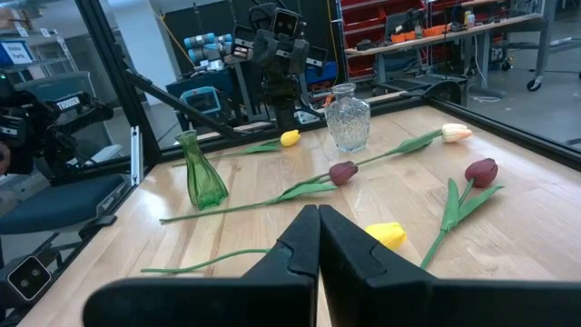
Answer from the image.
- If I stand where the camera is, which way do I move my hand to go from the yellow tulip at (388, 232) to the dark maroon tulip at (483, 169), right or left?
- right
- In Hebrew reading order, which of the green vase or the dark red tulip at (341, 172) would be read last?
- the green vase
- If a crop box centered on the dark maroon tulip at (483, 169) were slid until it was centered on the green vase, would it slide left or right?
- left
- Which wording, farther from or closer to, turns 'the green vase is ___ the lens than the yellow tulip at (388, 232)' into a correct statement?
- farther from
